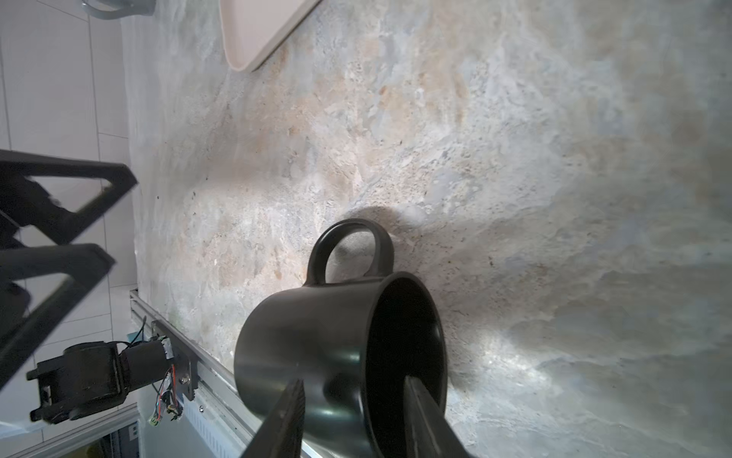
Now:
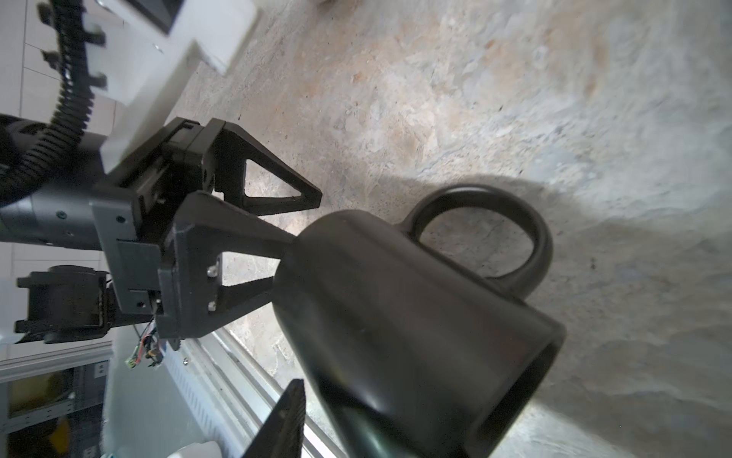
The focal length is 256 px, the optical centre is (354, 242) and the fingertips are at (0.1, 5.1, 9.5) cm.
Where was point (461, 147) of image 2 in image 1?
[379, 179]
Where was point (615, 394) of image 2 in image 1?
[528, 367]
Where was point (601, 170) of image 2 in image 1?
[480, 183]
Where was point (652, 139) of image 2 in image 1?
[509, 153]
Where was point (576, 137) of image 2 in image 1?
[457, 158]
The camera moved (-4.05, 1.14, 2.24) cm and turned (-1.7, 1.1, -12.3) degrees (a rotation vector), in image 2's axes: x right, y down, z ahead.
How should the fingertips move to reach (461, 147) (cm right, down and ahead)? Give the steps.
Match in image 1: (379, 179)
Lens distortion: small
With the camera's turn undone = (379, 179) rotated by (1.7, -1.1, 12.3) degrees = (388, 177)
Parallax in x = 388 - 461 = -73 px
Pixels from centre = 388 - 354 = 34 px
Depth = (focal length × move right - pixels from centre × move ahead) / parallax = (256 × (-4.05) - 34 × 2.24) / (-73) = (-1036.8 - 76.16) / (-73) = -1112.96 / (-73) = 15.2 cm
Right of the camera ≈ 6.4 cm
Down from the camera ≈ -5.3 cm
Offset = (right, down, depth) - fingertips = (6.4, -5.3, 15.2) - (0.1, 5.1, 9.5) = (6.3, -10.4, 5.7) cm
If I closed now, would that point be between the fingertips? no
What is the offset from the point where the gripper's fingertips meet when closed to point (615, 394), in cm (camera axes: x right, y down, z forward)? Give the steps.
Match in image 1: (528, 367)
Lens distortion: small
With the camera's turn undone = (528, 367) rotated by (1.7, -1.1, 12.3) degrees = (489, 389)
Parallax in x = 489 - 615 = -126 px
Pixels from centre = 489 - 354 = 135 px
Depth = (focal length × move right - pixels from centre × move ahead) / parallax = (256 × (-4.05) - 135 × 2.24) / (-126) = (-1036.8 - 302.4) / (-126) = -1339.2 / (-126) = 10.6 cm
Right of the camera ≈ 10.9 cm
Down from the camera ≈ 5.8 cm
Offset = (right, down, depth) - fingertips = (10.9, 5.8, 10.6) - (0.1, 5.1, 9.5) = (10.8, 0.7, 1.1) cm
If I closed now, would that point be between the fingertips? no
